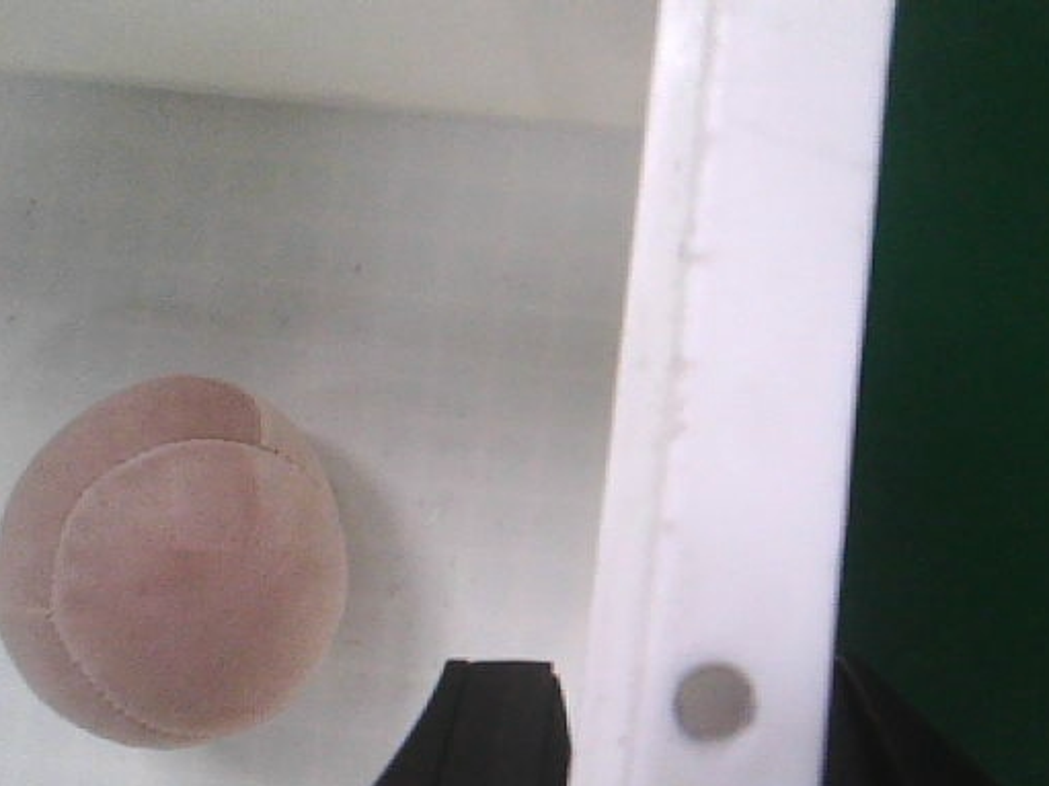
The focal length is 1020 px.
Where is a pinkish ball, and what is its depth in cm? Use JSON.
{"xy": [169, 555], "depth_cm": 22.1}
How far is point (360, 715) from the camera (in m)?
0.280
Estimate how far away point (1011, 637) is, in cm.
31.9
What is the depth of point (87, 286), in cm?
29.1
